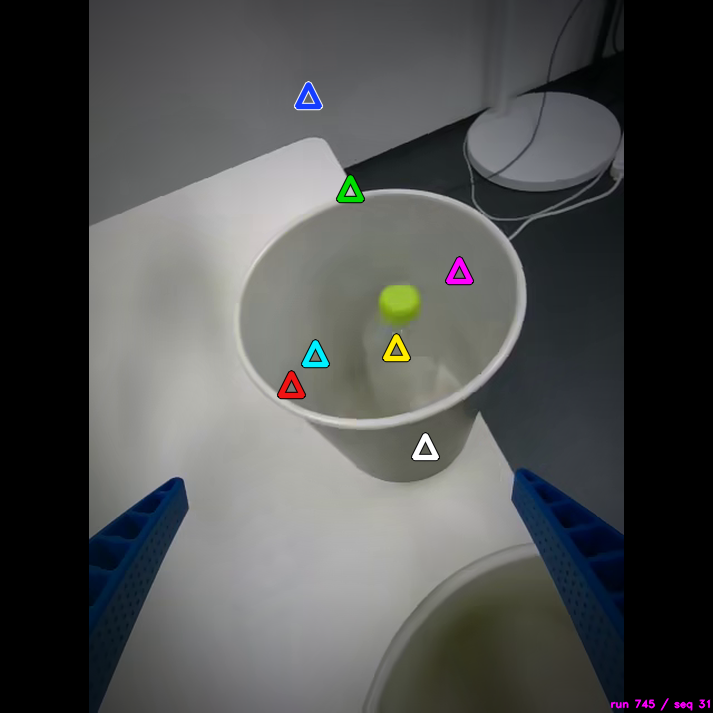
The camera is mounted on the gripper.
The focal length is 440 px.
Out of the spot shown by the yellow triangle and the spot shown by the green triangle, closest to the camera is the spot shown by the yellow triangle.
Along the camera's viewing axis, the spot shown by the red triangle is 15 inches out.
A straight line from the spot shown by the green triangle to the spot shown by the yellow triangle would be 18 inches long.
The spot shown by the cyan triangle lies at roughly 17 inches from the camera.
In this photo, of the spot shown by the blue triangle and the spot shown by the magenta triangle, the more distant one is the spot shown by the blue triangle.
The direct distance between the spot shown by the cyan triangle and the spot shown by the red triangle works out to 3 inches.
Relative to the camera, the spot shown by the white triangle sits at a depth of 13 inches.
